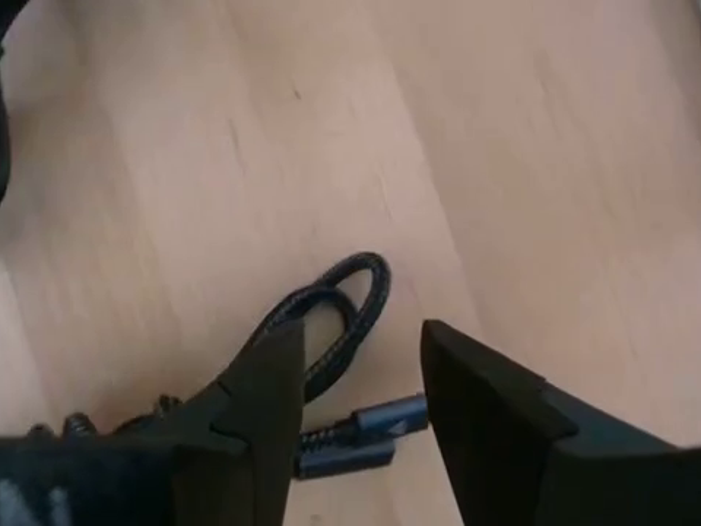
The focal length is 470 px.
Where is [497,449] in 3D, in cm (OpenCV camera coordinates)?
(2.2, 2.8, 7.2)

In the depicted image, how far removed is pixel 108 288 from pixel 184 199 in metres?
0.03

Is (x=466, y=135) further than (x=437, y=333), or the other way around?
(x=466, y=135)

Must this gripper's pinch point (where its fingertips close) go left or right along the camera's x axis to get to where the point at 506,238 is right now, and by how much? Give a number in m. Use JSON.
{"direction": "right", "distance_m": 0.043}

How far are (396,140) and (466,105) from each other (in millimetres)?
24

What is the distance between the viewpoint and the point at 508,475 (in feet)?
0.23

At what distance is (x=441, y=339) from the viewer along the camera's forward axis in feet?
0.31

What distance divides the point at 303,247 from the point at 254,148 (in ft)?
0.10

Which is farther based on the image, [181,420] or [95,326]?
[95,326]

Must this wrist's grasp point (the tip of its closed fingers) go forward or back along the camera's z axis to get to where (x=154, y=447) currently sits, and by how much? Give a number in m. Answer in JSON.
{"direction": "back", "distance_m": 0.076}

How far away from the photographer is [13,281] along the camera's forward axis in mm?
125

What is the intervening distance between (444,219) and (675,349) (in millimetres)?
83

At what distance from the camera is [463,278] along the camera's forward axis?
0.14m

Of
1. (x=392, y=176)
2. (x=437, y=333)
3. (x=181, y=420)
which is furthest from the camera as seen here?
(x=392, y=176)

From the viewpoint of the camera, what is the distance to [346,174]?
0.440 feet

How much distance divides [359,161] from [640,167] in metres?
0.09

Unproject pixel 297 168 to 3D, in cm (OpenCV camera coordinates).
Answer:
(-1.5, -2.6, 13.3)

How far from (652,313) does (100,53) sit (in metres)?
0.18

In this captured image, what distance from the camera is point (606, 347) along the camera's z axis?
0.486 feet

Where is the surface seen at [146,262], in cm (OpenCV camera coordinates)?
(-5.7, 0.0, 12.9)

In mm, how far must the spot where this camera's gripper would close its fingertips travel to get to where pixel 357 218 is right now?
40

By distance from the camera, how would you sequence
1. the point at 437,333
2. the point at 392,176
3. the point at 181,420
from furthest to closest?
the point at 392,176 > the point at 437,333 > the point at 181,420

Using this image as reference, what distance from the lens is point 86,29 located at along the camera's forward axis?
0.413 ft

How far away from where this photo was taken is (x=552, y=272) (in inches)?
5.80

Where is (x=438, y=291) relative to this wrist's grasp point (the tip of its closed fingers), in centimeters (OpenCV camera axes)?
(2.2, -1.0, 3.1)

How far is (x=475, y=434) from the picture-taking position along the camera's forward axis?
0.260ft
